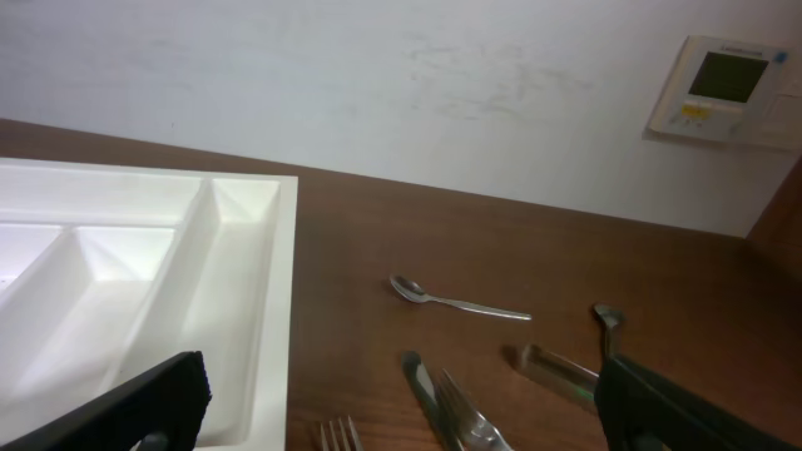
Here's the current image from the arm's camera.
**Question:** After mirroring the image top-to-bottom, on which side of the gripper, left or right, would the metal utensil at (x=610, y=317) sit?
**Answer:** Right

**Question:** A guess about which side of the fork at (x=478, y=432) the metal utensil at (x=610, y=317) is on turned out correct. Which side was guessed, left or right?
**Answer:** Right

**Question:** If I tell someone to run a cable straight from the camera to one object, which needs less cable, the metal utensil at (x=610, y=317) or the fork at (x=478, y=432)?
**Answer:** The fork

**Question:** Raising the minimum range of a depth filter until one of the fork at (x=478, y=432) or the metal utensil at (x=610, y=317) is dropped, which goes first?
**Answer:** The fork

